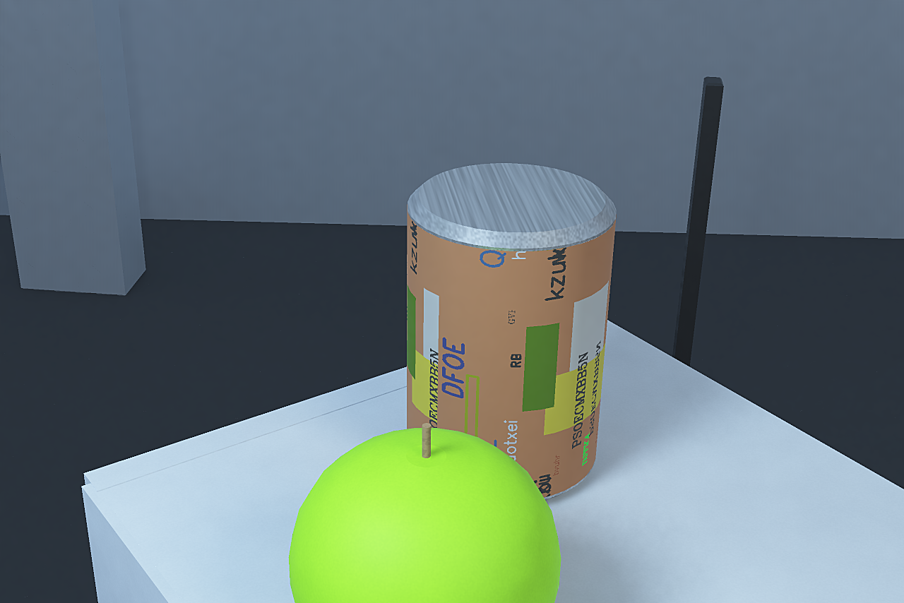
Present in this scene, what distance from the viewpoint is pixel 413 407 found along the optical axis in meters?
0.45

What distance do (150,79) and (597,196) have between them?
3.36 m

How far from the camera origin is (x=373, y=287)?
3388mm

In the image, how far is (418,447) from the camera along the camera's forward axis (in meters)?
0.35

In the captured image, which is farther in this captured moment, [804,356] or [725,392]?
[804,356]

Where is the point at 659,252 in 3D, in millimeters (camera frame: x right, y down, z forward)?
(622, -147, 3639)

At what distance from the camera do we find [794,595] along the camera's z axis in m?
0.41

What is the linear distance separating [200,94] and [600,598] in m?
3.38

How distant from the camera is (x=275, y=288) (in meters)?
3.37

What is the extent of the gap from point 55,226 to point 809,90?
2168mm

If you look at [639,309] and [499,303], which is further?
[639,309]

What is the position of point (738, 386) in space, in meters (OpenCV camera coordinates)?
(0.691, 0.205, 2.938)

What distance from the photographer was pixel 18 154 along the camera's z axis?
3.16 meters

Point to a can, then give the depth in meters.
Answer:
(510, 313), 0.409 meters

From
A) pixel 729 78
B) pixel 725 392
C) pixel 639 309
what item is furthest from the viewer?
pixel 729 78

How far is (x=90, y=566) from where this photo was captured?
2.29 m

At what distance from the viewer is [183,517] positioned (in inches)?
17.31

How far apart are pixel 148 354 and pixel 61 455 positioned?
1.507ft
